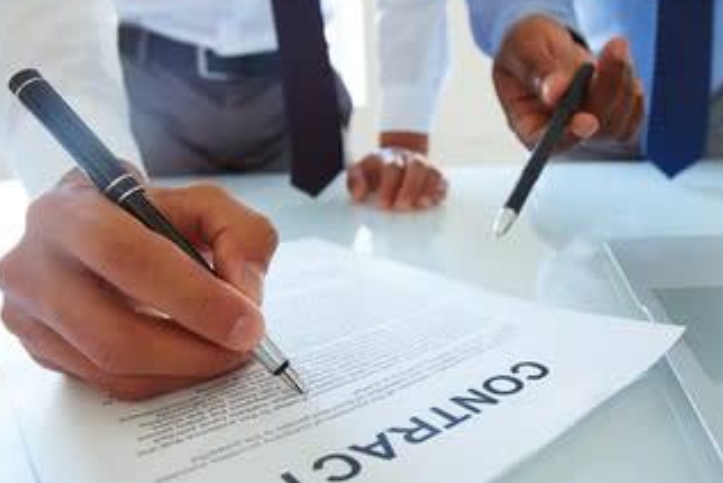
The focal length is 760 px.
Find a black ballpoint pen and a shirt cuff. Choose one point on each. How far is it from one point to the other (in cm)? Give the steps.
Black ballpoint pen: at (120, 186), depth ≈ 26.1 cm
Shirt cuff: at (529, 10), depth ≈ 57.1 cm
Offset across the image ≈ 22.4 cm
Depth offset = 57.1 - 26.1 = 31.0 cm
Straight-line distance = sqrt(offset across the image^2 + depth offset^2) = sqrt(22.4^2 + 31.0^2) = 38.2 cm
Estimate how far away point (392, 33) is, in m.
0.733
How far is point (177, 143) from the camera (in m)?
0.712
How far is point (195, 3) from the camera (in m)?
0.659
